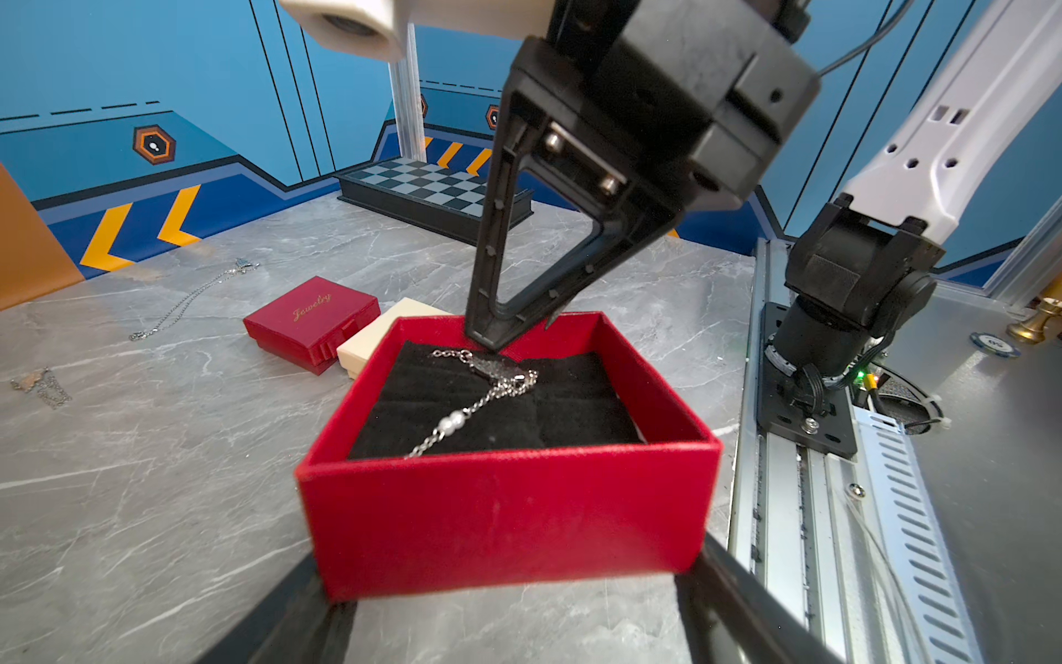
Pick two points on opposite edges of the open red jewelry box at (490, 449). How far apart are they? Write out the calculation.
True size ≈ 7.7 cm
Endpoints: (297, 467), (710, 430)
Size in the image = sqrt((710 - 297)^2 + (467 - 430)^2) = 415 px
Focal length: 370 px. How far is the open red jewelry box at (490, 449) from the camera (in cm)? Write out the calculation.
Distance from the camera = focal length * true size / size in the image = 370 * 7.7 / 415 = 6.9 cm
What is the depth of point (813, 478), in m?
0.288
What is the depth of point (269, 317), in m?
0.345
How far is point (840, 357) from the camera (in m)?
0.325
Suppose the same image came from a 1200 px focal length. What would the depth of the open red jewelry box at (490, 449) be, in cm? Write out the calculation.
Distance from the camera = focal length * true size / size in the image = 1200 * 7.7 / 415 = 22.3 cm
